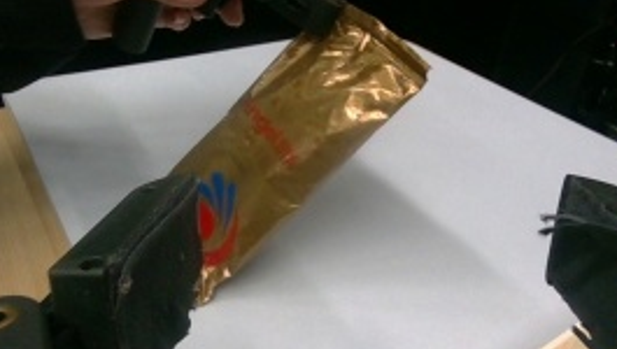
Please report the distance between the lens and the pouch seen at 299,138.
287 mm
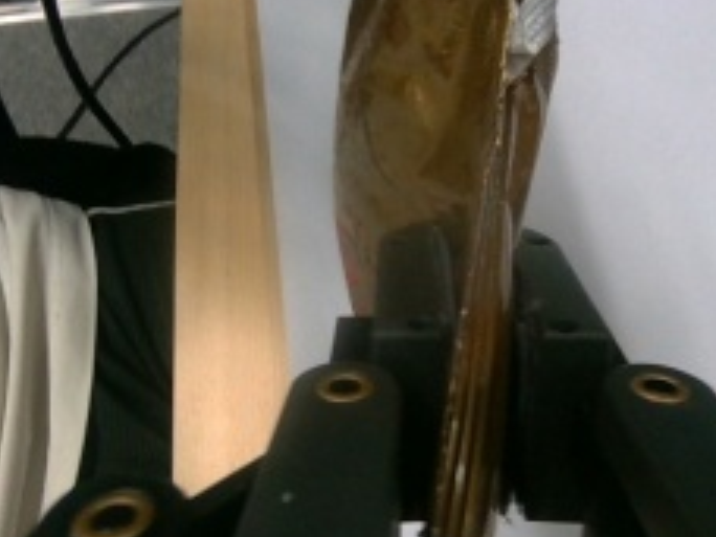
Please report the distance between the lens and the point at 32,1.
1322 mm
